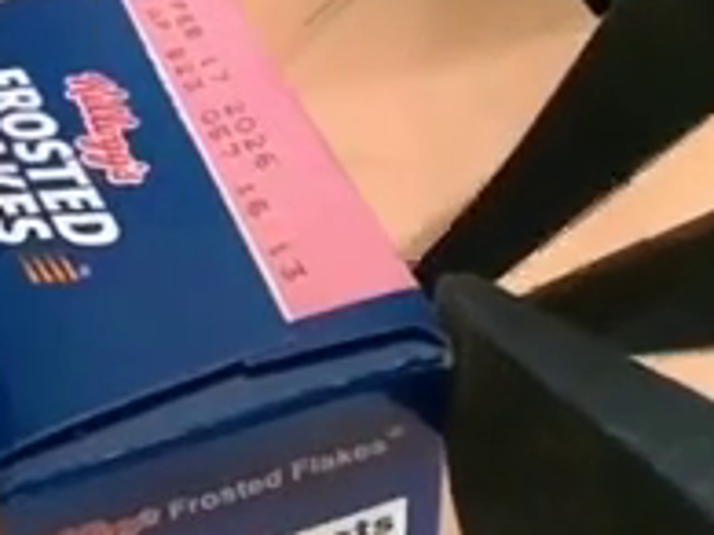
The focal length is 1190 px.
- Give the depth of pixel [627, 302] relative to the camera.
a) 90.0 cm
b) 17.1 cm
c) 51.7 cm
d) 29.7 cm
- b
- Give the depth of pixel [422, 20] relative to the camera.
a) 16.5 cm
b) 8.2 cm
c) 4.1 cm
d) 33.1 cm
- d
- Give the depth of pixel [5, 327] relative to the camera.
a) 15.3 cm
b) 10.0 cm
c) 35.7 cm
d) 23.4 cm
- b
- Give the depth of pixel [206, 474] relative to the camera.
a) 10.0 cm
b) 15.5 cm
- a
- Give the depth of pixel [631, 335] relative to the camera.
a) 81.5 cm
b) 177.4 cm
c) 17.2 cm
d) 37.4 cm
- c
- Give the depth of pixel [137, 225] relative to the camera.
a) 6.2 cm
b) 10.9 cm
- b
